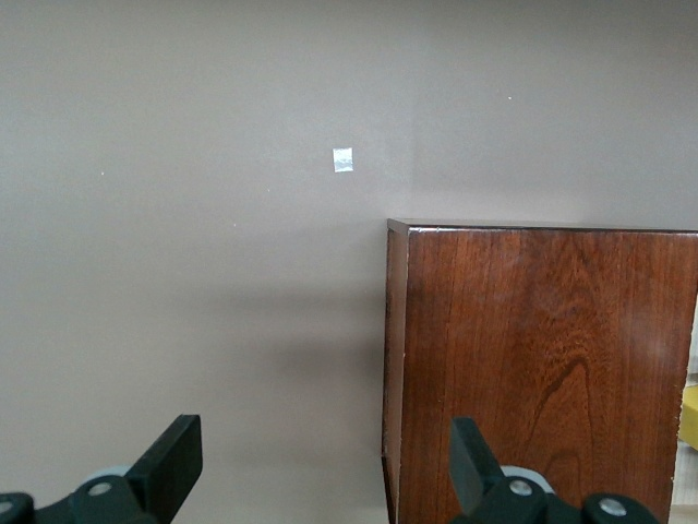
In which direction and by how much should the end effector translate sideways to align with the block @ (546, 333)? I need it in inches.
right: 7.1in
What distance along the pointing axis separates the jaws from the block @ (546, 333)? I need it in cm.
20.5cm
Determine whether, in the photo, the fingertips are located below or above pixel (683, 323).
below
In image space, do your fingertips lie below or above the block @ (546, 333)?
below
